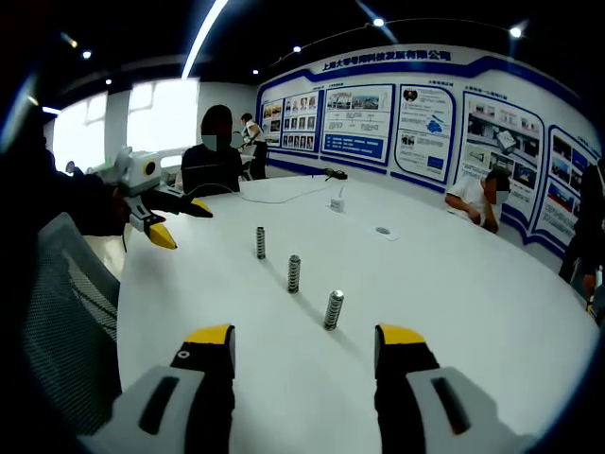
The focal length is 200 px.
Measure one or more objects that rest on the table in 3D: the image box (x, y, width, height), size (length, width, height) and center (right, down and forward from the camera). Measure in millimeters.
metal spring: [324, 290, 20, 40]; [15, 6, 58]; [34, 97, 206] mm

